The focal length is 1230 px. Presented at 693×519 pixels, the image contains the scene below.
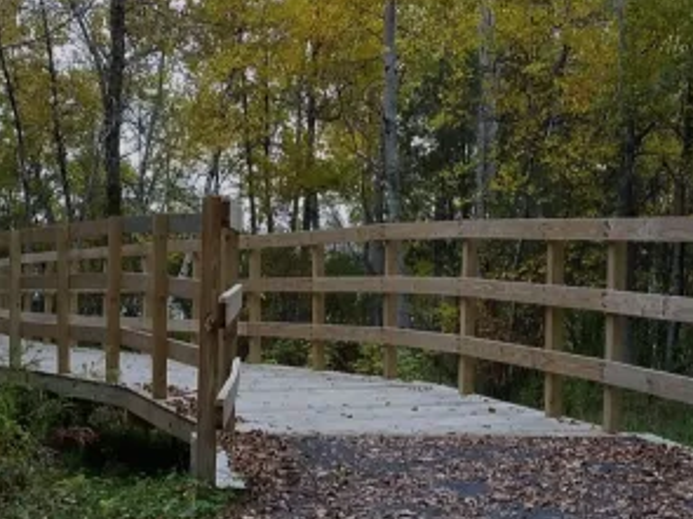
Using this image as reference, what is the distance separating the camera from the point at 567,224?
8153 mm

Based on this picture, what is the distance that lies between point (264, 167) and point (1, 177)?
245 inches

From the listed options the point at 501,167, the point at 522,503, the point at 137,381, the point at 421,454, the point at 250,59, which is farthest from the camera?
the point at 250,59

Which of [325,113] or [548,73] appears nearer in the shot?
[548,73]

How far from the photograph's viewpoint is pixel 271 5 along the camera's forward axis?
20060 mm

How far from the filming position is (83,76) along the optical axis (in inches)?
967

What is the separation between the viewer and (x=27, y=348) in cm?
1448

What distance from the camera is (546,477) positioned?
6.80 m

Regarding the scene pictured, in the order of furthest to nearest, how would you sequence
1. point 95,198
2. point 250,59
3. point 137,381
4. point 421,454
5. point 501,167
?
point 95,198, point 250,59, point 501,167, point 137,381, point 421,454

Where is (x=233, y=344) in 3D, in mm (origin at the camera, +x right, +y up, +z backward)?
(-733, -551, -7925)

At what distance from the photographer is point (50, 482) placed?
324 inches

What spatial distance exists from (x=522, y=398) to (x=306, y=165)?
34.9ft

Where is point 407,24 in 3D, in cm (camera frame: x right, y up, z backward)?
(78, 302, -1595)

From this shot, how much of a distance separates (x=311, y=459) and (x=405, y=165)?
14.2 m

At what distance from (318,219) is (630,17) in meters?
12.2

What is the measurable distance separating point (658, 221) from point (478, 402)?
275cm

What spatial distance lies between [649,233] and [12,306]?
18.9 feet

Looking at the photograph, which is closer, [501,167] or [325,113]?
[501,167]

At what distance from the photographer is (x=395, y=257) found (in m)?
10.3

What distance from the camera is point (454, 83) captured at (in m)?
18.7

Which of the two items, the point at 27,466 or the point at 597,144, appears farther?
the point at 597,144

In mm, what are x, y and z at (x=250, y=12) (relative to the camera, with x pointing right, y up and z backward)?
(-1572, 4003, -20112)

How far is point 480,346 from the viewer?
371 inches
